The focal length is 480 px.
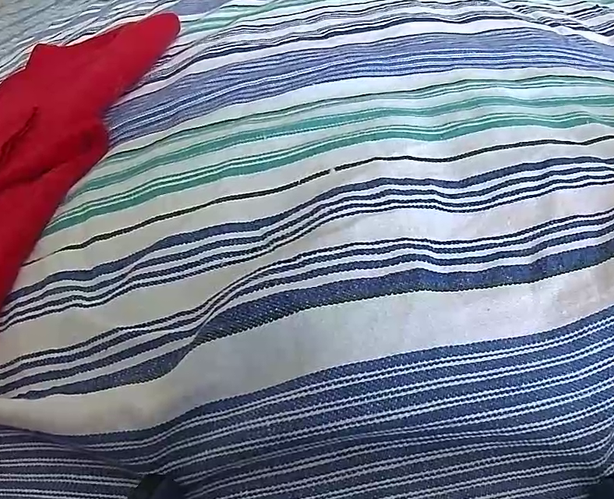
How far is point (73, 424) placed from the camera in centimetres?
10.8

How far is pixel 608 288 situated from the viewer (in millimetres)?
104

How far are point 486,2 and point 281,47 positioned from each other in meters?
0.16

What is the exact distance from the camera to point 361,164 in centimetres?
15.6

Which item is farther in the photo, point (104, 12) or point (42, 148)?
point (104, 12)

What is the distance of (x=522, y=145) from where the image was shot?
15.5 centimetres

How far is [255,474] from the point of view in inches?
3.71

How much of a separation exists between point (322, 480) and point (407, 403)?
0.079 ft

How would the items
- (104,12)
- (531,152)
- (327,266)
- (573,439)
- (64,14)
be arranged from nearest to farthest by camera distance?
(573,439) < (327,266) < (531,152) < (104,12) < (64,14)

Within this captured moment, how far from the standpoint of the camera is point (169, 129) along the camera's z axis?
206 millimetres

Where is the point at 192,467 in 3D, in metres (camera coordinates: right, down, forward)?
(-0.027, 0.047, 0.098)

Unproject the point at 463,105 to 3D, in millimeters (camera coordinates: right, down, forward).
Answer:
(60, -60, 181)

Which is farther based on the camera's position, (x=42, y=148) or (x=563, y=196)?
(x=42, y=148)

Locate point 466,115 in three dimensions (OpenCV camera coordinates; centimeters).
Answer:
(5.9, -5.4, 17.4)

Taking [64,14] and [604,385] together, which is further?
[64,14]

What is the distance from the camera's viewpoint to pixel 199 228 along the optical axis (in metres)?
0.15

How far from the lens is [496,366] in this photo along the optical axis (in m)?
0.10

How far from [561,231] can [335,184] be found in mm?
69

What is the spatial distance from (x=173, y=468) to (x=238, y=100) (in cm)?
16.5

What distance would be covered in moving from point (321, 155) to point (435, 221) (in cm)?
5.2

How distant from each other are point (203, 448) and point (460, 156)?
0.389 feet

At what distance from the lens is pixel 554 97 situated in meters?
0.18

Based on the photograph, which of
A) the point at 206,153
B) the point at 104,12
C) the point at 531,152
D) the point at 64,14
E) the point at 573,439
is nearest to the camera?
the point at 573,439
